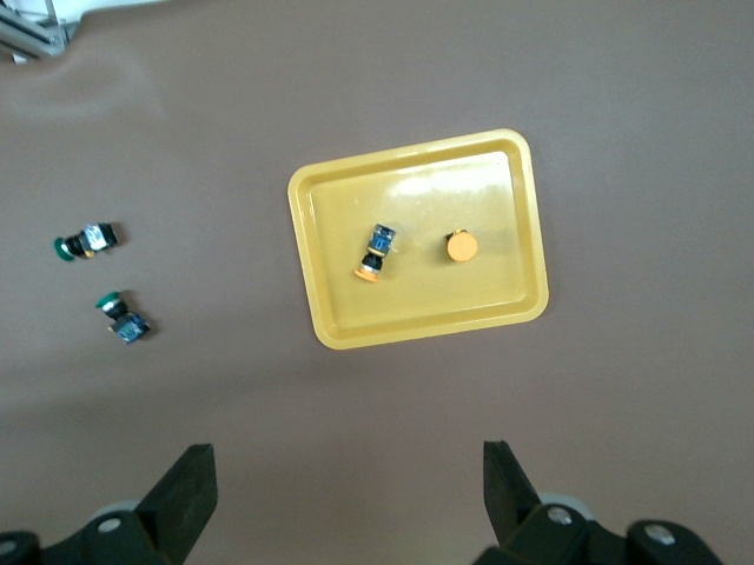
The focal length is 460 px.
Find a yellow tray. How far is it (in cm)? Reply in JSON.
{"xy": [469, 183], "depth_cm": 63.8}
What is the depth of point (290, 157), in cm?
65.4
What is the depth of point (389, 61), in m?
0.62
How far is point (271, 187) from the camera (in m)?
0.66
